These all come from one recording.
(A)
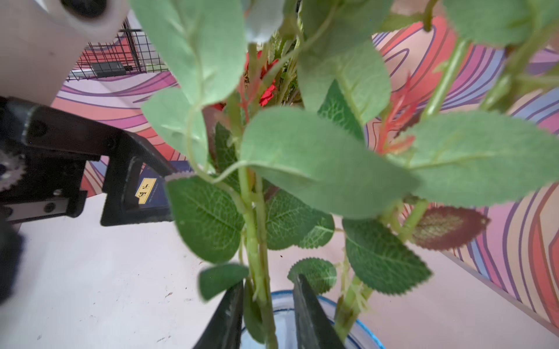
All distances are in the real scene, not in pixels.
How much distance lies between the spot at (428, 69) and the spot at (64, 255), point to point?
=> 75.7cm
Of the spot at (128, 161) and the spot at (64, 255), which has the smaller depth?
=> The spot at (128, 161)
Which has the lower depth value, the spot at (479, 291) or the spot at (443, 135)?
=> The spot at (443, 135)
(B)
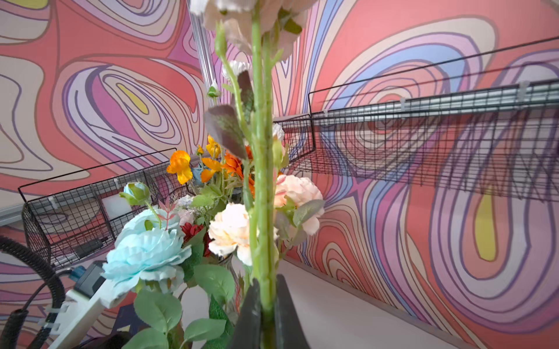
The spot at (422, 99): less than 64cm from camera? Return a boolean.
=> True
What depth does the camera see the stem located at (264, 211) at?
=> 8.0cm
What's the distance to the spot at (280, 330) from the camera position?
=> 6.2cm
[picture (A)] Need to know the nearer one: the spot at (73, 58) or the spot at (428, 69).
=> The spot at (73, 58)
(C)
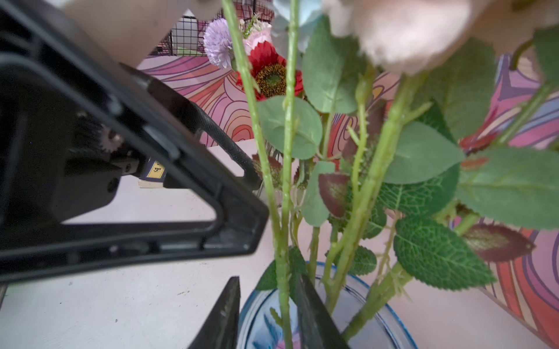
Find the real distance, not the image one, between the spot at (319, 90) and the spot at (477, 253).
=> 9.4cm
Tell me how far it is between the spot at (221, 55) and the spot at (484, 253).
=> 32.9cm
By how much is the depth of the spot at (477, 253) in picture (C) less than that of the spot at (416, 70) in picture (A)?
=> 30.3cm
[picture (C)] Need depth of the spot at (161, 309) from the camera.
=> 28.9cm
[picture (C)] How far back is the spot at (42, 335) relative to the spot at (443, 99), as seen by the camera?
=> 17.5cm
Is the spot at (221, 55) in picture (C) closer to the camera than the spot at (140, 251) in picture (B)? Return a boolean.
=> False
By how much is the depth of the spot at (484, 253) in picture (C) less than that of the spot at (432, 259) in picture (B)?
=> 33.9cm
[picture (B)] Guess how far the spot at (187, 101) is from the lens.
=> 70.9cm
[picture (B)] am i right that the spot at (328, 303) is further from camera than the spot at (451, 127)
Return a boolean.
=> True
